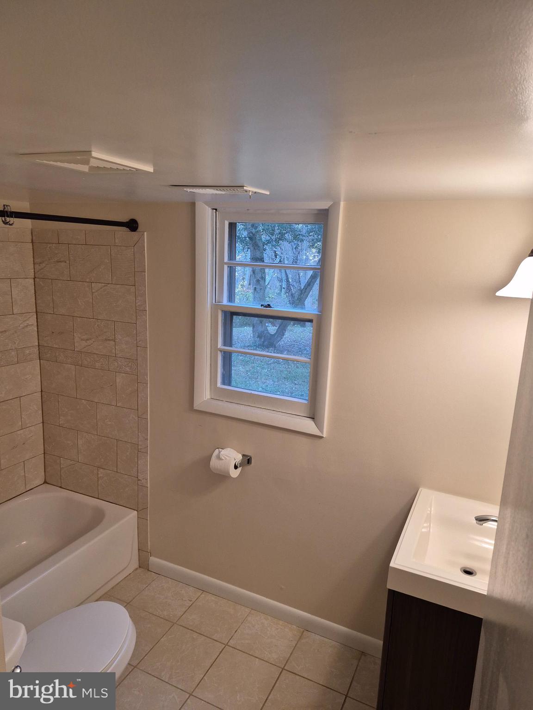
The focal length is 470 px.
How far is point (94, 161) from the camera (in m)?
1.404
